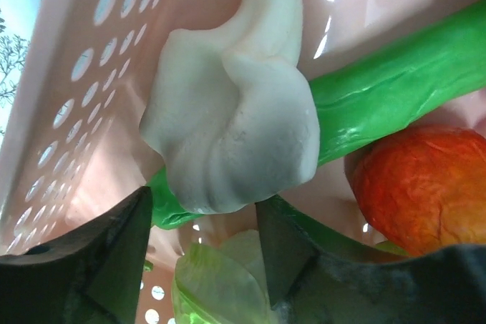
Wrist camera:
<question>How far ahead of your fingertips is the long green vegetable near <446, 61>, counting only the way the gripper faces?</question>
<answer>0.7 inches</answer>
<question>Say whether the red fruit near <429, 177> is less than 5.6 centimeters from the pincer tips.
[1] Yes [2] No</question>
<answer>[2]</answer>
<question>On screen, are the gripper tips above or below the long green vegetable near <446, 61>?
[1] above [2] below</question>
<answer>[2]</answer>
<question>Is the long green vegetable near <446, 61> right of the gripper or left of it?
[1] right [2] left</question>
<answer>[1]</answer>
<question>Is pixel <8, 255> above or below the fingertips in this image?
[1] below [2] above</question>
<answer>[1]</answer>
